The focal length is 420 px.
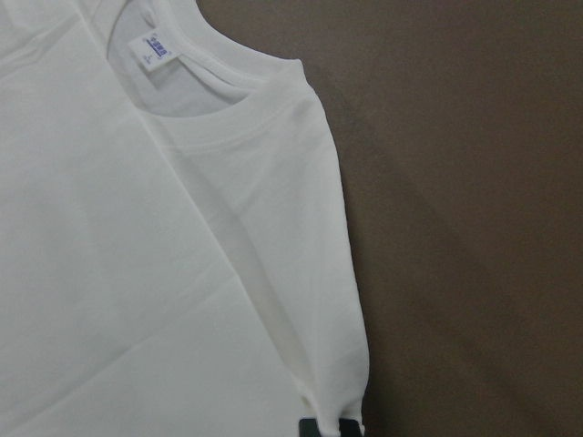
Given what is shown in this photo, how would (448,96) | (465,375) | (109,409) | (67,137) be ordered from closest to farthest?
(465,375)
(109,409)
(448,96)
(67,137)

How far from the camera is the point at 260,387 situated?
0.20 meters

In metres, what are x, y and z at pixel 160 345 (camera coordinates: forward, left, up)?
(0.214, 0.067, -0.065)

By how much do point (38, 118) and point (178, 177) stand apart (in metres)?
0.12

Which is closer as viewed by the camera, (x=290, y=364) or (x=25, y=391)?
(x=290, y=364)

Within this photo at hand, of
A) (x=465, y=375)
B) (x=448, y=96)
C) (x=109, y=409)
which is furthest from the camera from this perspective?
(x=448, y=96)

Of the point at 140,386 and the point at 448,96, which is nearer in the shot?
the point at 140,386

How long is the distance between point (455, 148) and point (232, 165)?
0.12m

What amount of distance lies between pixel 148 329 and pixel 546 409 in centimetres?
18.6

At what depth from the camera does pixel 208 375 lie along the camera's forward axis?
0.20m

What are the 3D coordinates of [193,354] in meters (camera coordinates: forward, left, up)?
(0.208, 0.049, -0.068)

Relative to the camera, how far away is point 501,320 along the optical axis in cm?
18.8

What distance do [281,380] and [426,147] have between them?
0.14 m

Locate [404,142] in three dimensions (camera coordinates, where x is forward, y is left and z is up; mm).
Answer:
(226, -60, 40)

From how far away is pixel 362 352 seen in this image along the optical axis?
17.1 centimetres

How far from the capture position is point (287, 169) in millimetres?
233

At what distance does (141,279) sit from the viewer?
22.8 cm

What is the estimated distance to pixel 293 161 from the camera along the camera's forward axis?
0.23 meters

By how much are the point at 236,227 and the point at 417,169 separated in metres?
0.10

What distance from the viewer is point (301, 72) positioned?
0.824 ft

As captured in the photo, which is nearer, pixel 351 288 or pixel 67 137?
pixel 351 288

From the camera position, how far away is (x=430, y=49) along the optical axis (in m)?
0.24

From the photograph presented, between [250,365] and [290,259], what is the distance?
2.15 inches
